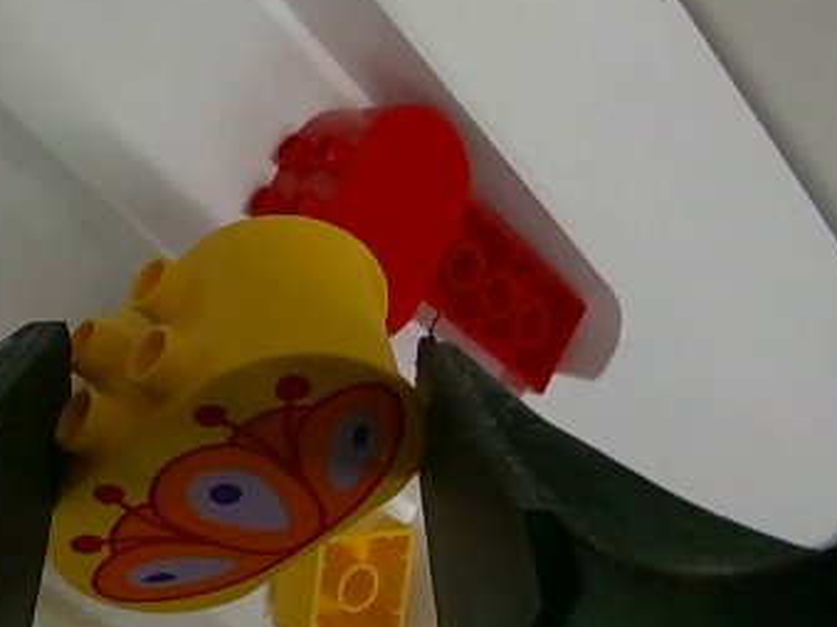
Suppose the gripper picks items starting from the bottom of the frame and working up. Which of the red brick @ <507, 302> or the red rounded lego @ <378, 178> does it pick first? -> The red brick
Counting pixel columns from the left edge, does the red brick @ <507, 302> sit in a lower-numbered column than the small yellow brick @ <344, 591>? -> No
In the camera's image, would moving the red rounded lego @ <378, 178> straight to the left head it toward the red brick @ <507, 302>? -> No
In top-left-origin pixel coordinates, is the y of the red rounded lego @ <378, 178> minus the y of the red brick @ <507, 302> negative or positive? -> Negative
